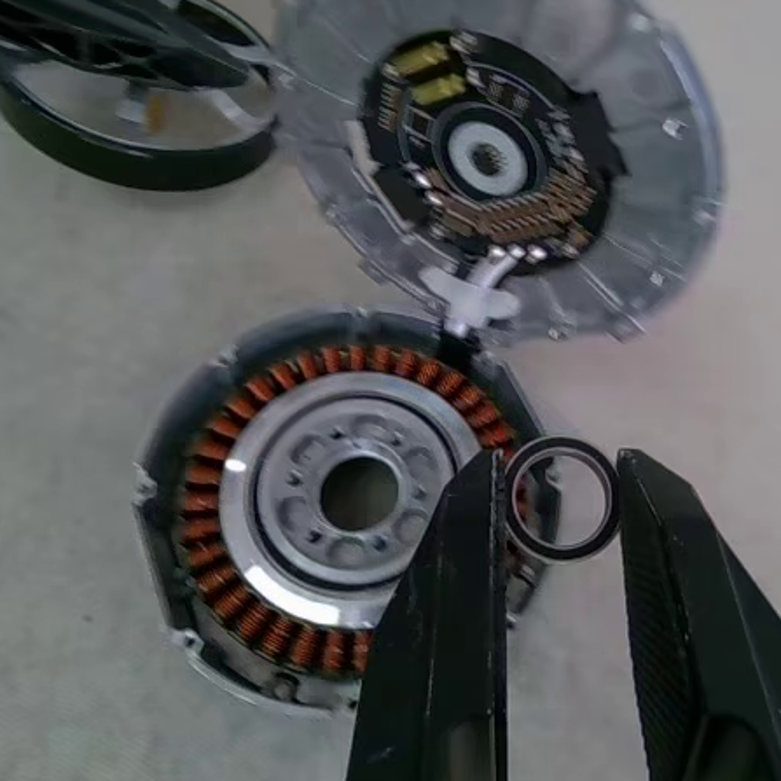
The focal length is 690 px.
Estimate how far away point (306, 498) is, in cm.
13.7
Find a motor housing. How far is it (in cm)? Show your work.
Pixel: (345, 505)
Edge pixels: (190, 656), (424, 321)
Size in the image = sqrt((424 - 190)**2 + (656 - 321)**2) = 409 px
Actual size ~ 7.9 cm
Depth = focal length * actual size / size in the image = 690 * 7.9 / 409 = 13.3 cm
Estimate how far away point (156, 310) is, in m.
0.174
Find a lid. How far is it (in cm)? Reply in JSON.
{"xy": [493, 147], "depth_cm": 12.0}
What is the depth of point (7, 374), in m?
0.159
